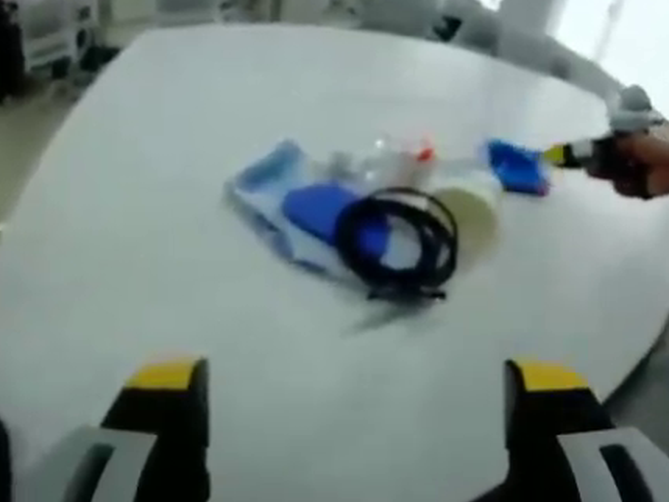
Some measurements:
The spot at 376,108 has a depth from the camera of 51.7 cm.
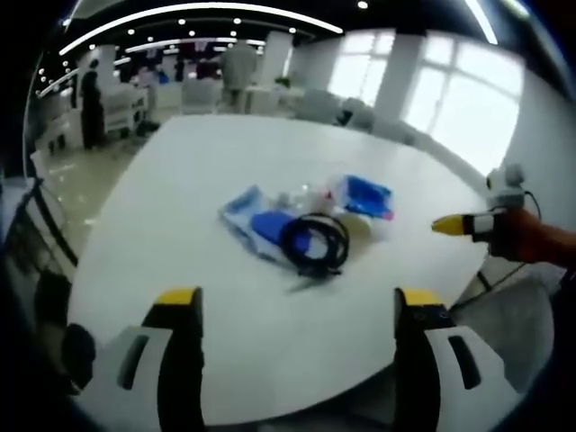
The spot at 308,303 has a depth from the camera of 23.6 cm.
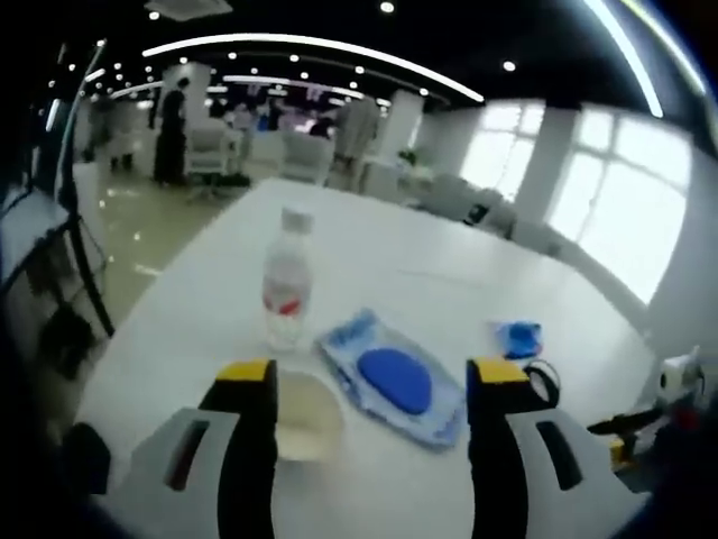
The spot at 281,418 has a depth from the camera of 12.9 cm.
